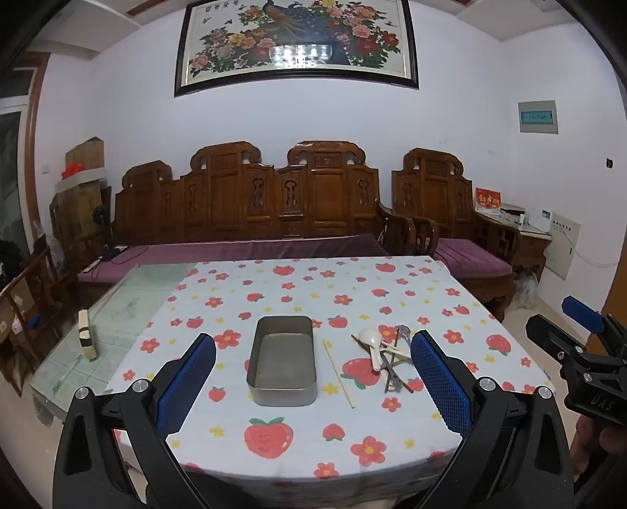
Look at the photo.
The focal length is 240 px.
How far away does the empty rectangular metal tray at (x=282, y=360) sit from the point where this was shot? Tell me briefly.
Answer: Roughly 0.482 m from the viewpoint.
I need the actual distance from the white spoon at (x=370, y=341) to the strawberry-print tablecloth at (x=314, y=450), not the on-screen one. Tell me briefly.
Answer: Around 0.268 m.
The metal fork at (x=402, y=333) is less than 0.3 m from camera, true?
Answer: No
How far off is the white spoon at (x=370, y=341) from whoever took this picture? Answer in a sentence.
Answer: I'd estimate 0.497 m.
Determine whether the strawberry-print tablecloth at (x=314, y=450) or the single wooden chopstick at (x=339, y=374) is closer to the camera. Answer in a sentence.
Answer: It's the strawberry-print tablecloth.
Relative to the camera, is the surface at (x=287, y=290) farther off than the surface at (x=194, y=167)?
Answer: No
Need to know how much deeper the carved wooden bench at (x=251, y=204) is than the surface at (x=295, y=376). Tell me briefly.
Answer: 1.106 m behind.
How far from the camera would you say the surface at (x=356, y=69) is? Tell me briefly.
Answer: Depth: 1.254 m.
